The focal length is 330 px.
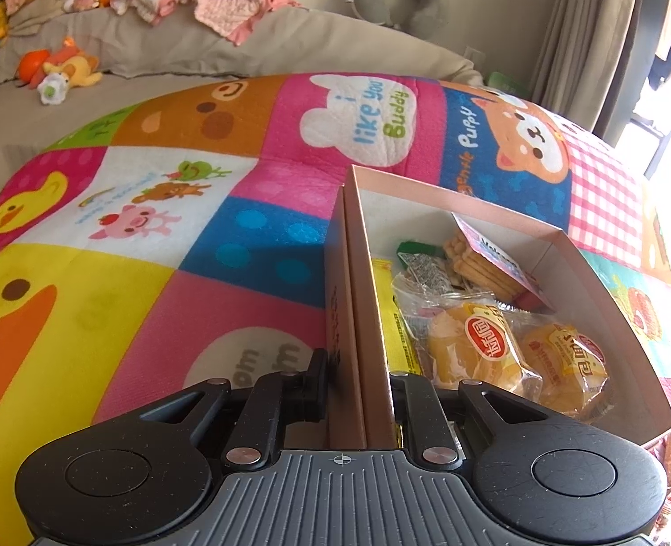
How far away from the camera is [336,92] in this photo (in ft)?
1.149

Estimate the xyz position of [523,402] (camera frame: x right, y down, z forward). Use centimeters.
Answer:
(4.9, 3.4, 7.3)

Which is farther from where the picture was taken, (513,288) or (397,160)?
(397,160)

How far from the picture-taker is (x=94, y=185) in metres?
0.297

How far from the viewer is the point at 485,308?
16.5 centimetres

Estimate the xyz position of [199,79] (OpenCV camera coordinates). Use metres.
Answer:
(-0.420, -0.592, 0.833)

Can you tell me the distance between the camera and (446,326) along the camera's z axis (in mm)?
162

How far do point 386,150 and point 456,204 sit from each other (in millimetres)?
155

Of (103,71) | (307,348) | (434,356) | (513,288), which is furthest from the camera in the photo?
(103,71)

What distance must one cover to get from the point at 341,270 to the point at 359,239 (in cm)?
1.6

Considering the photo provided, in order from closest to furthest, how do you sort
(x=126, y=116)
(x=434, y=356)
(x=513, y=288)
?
(x=434, y=356), (x=513, y=288), (x=126, y=116)

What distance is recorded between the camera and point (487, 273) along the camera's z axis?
0.207 meters

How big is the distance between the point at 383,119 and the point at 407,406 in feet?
1.129

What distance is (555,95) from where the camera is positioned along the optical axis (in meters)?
0.672

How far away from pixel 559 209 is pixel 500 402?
15.72 inches

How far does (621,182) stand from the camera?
0.374m

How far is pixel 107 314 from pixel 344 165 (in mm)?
275

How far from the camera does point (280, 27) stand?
0.787 metres

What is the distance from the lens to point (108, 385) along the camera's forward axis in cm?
12.6

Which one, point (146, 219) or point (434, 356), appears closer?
point (434, 356)

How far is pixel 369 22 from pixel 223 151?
83.9cm

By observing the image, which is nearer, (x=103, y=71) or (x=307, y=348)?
(x=307, y=348)

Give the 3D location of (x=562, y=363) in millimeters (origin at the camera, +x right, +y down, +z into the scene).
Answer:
(133, 53, 157)
